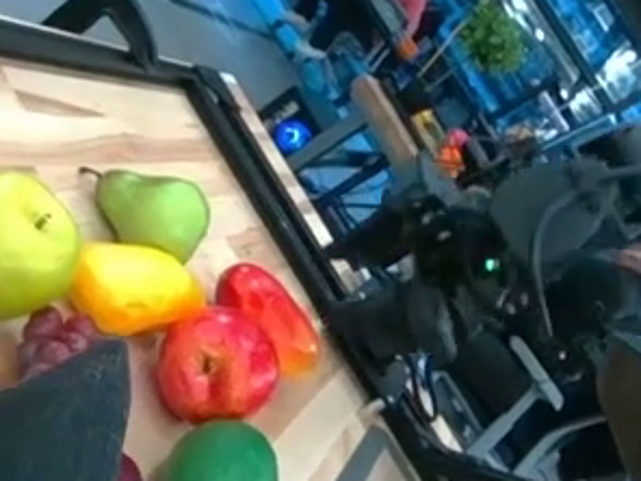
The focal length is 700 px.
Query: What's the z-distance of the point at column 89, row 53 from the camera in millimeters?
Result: About 624 mm
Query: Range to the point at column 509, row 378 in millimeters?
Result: About 2219 mm
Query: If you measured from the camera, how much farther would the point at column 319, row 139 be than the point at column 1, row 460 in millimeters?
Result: About 2261 mm
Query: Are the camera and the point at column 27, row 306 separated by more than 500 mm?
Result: No
